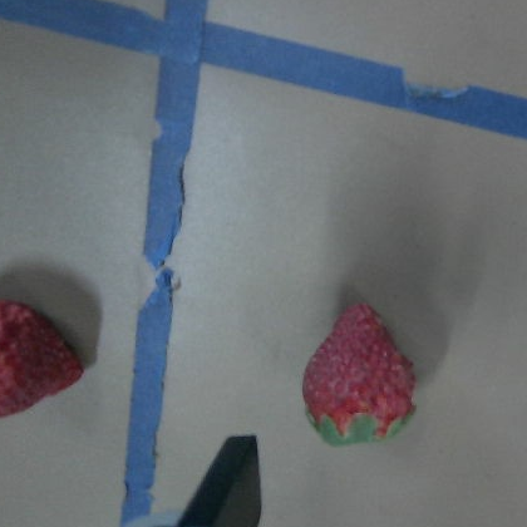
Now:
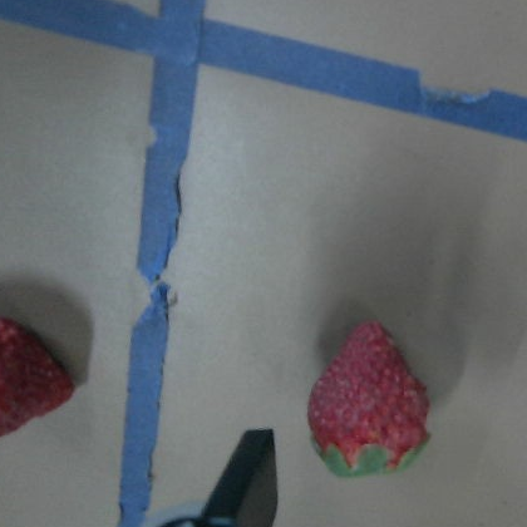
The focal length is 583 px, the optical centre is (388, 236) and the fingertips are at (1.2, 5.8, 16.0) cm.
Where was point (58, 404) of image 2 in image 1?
[69, 384]
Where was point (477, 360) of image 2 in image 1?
[460, 339]
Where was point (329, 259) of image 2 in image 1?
[322, 244]
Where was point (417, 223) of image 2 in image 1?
[402, 211]
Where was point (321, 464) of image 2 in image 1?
[315, 434]
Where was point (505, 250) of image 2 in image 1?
[484, 235]
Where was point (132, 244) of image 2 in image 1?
[139, 232]
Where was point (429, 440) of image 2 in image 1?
[415, 410]
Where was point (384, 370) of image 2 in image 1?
[373, 347]
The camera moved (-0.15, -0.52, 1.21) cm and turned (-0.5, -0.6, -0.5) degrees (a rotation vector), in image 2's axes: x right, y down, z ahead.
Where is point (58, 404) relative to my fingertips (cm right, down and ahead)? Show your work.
Same point in image 1: (69, 384)
Lens distortion: small
Corrected for the turn = (69, 384) rotated by (0.5, 0.6, 0.5) degrees = (76, 375)
Shift in y = 375 − 404 = -29 px
Pixels from centre = 375 − 236 = 139 px
Depth = (focal length × move down − pixels from centre × move ahead) / shift = (583 × (-0.52) − 139 × 1.21) / (-29) = (-303.16 − 168.19) / (-29) = -471.35 / (-29) = 16.3 cm
Right of the camera = (x − centre x) × depth / focal length = (58 − 388) × 16.3 / 583 = -9.2 cm
Down from the camera = (y − centre y) × depth / focal length = (404 − 236) × 16.3 / 583 = 4.7 cm
Offset = (right, down, depth) − fingertips = (-9.2, 4.7, 16.3) − (1.2, 5.8, 16.0) = (-10.4, -1.1, 0.3) cm
If I closed now, would that point be between the fingertips? no
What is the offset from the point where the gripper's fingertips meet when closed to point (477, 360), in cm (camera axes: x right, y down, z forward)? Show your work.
Same point in image 1: (460, 339)
Lens distortion: small
Corrected for the turn = (460, 339) rotated by (0.5, 0.6, 0.5) degrees = (465, 335)
Shift in y = 335 − 360 = -25 px
Pixels from centre = 335 − 236 = 99 px
Depth = (focal length × move down − pixels from centre × move ahead) / shift = (583 × (-0.52) − 99 × 1.21) / (-25) = (-303.16 − 119.79) / (-25) = -422.95 / (-25) = 16.9 cm
Right of the camera = (x − centre x) × depth / focal length = (477 − 388) × 16.9 / 583 = 2.6 cm
Down from the camera = (y − centre y) × depth / focal length = (360 − 236) × 16.9 / 583 = 3.6 cm
Offset = (right, down, depth) − fingertips = (2.6, 3.6, 16.9) − (1.2, 5.8, 16.0) = (1.4, -2.2, 0.9) cm
If I closed now, would that point be between the fingertips? no
